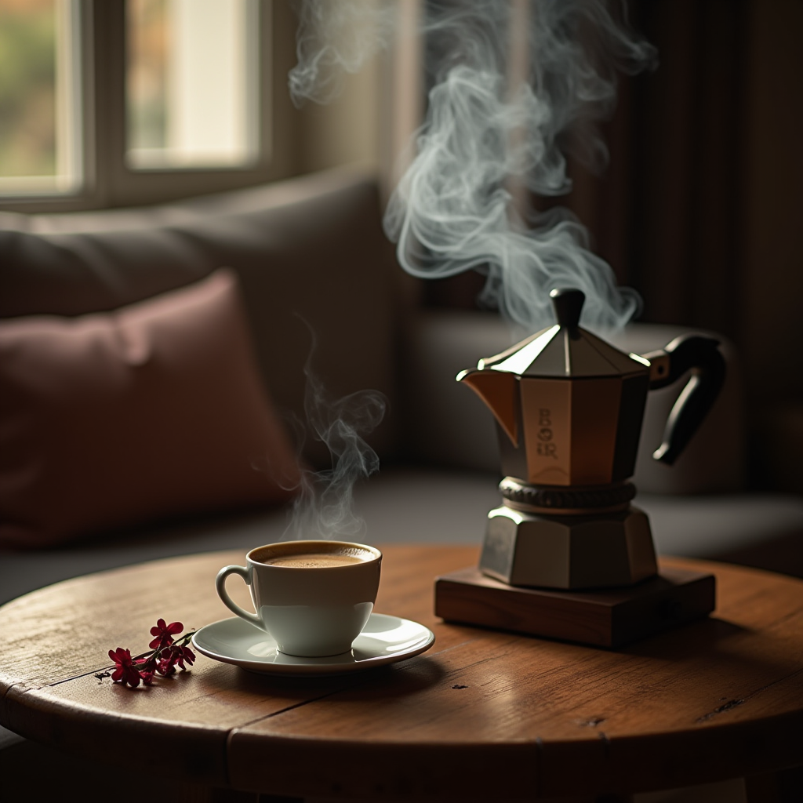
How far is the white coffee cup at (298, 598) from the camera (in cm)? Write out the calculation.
Opposite edges: (215, 587), (378, 587)
True span ≈ 10.0 cm
Apparent span = 378 − 215 = 163 px
Focal length ≈ 1890 px
Depth = focal length × true span ÷ apparent span = 1890 × 10.0 ÷ 163 = 116.0 cm
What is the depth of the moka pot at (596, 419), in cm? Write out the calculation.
Opposite edges: (571, 288), (571, 590)
True span ≈ 20.5 cm
Apparent span = 590 − 288 = 302 px
Depth = focal length × true span ÷ apparent span = 1890 × 20.5 ÷ 302 = 128.3 cm
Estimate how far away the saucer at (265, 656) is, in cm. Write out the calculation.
Opposite edges: (193, 647), (434, 639)
True span ≈ 15.2 cm
Apparent span = √((434 − 193)² + (647 − 639)²) = 241 px
Depth = focal length × true span ÷ apparent span = 1890 × 15.2 ÷ 241 = 119.2 cm
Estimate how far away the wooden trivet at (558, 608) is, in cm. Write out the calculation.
Opposite edges: (434, 607), (715, 607)
True span ≈ 18.8 cm
Apparent span = 715 − 434 = 281 px
Depth = focal length × true span ÷ apparent span = 1890 × 18.8 ÷ 281 = 126.4 cm
